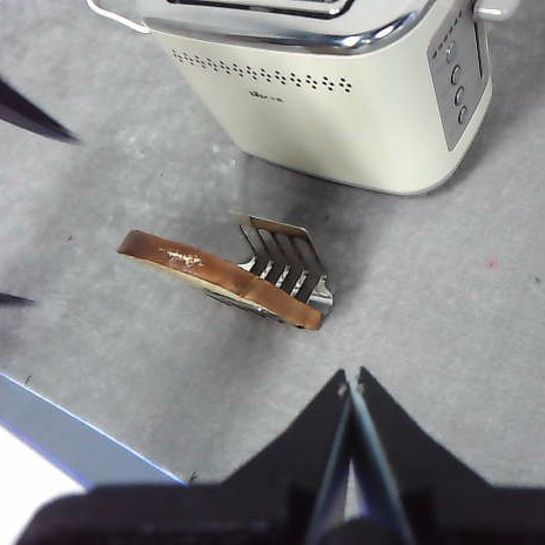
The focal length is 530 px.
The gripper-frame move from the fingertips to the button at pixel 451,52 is 6.8 centimeters right, 8.6 centimeters up and 29.5 centimeters forward.
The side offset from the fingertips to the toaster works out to 0.3 centimeters right.
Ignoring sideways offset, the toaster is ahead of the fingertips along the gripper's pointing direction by 27.5 centimeters.
